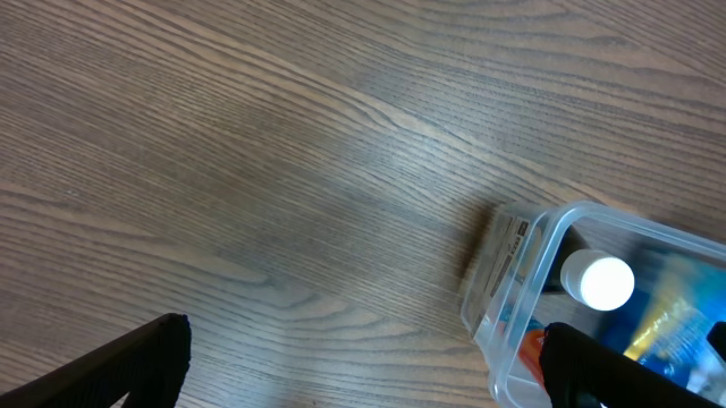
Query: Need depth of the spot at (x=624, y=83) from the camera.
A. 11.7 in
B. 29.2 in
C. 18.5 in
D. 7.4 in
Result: A
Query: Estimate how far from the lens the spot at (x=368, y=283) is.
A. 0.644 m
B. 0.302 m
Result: B
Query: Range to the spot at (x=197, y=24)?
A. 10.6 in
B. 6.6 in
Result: A
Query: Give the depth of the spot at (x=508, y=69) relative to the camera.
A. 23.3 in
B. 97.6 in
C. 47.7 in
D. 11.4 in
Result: D
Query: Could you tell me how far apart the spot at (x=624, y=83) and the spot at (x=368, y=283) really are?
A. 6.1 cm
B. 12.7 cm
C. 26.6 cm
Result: C
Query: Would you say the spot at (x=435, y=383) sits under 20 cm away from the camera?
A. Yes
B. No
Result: B
